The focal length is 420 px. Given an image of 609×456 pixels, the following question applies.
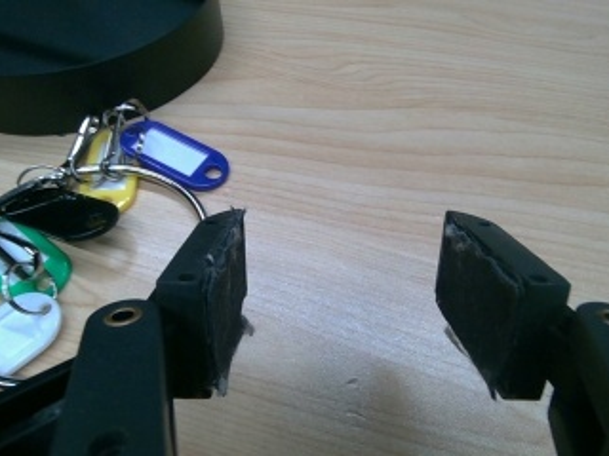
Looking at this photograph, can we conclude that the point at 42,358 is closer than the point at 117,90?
Yes

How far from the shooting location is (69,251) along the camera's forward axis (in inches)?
5.76

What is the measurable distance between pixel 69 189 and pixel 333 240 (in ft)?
0.343

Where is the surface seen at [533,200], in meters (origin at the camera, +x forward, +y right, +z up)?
(0.165, 0.092, 0.011)

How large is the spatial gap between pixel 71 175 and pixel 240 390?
0.106 metres

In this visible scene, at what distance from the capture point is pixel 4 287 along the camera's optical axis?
0.132m

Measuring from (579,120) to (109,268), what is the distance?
0.215 m

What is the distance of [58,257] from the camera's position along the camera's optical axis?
0.466 feet

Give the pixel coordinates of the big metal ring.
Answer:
(177,190)

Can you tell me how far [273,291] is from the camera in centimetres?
13.9

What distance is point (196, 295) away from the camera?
0.070 m

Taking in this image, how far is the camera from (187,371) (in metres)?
0.074

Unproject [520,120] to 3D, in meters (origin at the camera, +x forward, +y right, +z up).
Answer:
(0.193, 0.102, 0.051)

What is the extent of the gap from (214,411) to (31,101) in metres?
0.142

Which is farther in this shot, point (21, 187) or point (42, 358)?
point (21, 187)

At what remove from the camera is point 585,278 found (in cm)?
14.4

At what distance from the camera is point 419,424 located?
0.378ft

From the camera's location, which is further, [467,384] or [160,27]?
[160,27]
